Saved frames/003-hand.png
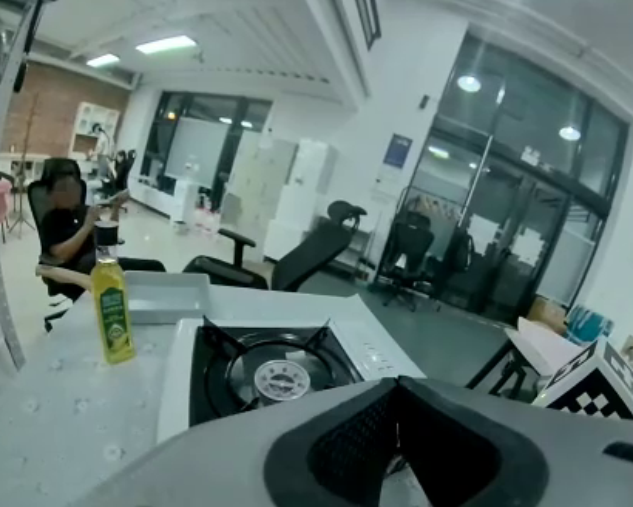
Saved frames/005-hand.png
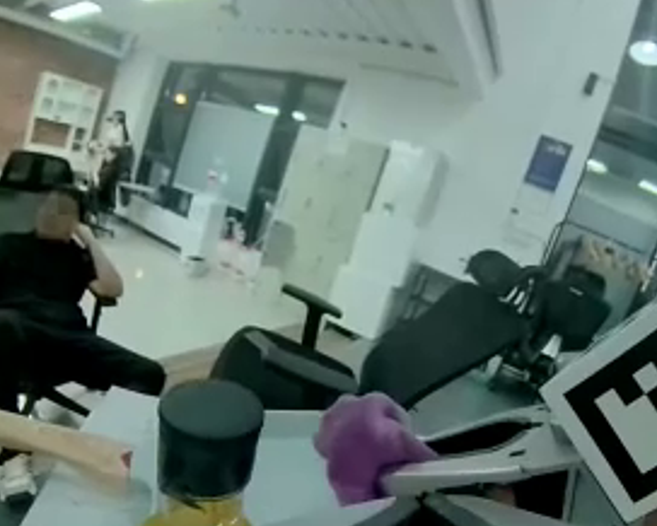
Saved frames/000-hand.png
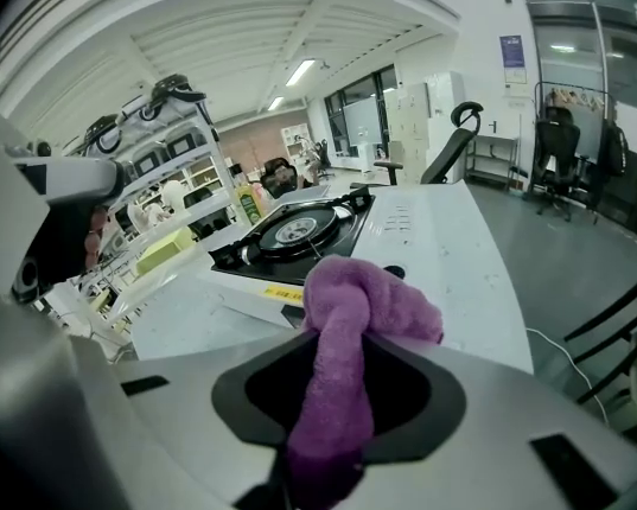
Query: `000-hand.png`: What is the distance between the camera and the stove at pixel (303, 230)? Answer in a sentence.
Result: The camera is separated from the stove at pixel (303, 230) by 0.9 ft.
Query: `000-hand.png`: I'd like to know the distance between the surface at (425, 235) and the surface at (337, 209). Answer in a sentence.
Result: The actual distance between the surface at (425, 235) and the surface at (337, 209) is close to 0.5 ft.
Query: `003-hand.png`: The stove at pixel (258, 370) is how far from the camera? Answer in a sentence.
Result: Relative to the camera, the stove at pixel (258, 370) sits at a depth of 0.9 ft.
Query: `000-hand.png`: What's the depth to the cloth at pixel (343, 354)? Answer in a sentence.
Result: The camera is separated from the cloth at pixel (343, 354) by 0.3 ft.
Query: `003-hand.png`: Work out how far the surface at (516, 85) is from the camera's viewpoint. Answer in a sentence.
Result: The camera is separated from the surface at (516, 85) by 7.8 ft.
